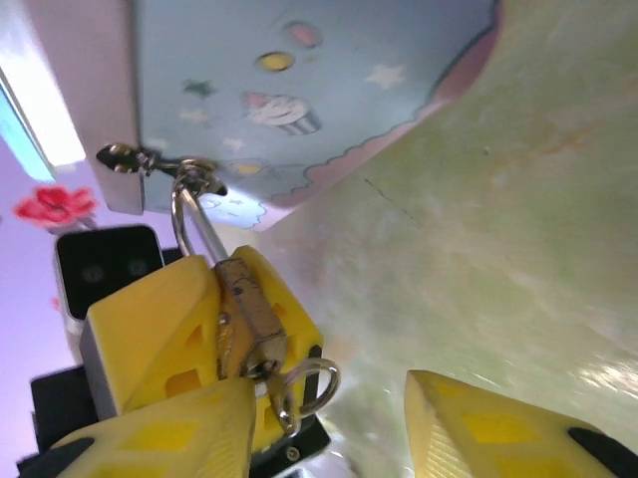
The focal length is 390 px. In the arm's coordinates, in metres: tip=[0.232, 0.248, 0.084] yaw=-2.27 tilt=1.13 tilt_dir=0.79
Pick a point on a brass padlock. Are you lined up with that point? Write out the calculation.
Brass padlock: pixel (249, 309)
Where the gripper would land if it went straight down: (535, 315)
Gap right in the image ≈ -0.010 m
Gap up in the image ≈ 0.021 m
Image right, in the arm's axes = (cos(yaw), sin(yaw)) = (cos(-2.27), sin(-2.27)) = (-0.644, -0.765)
Image up, in the arm's axes = (-sin(yaw), cos(yaw)) = (0.765, -0.644)
Move = gap right · image right + gap up · image up = -0.010 · (-0.644, -0.765) + 0.021 · (0.765, -0.644) = (0.023, -0.006) m
Target = tip + move = (0.232, 0.248) + (0.023, -0.006) = (0.255, 0.242) m
Distance to move = √(0.023² + (-0.006)²) = 0.024 m
Lined up (within 0.02 m)? 0.024 ≥ 0.02, so no
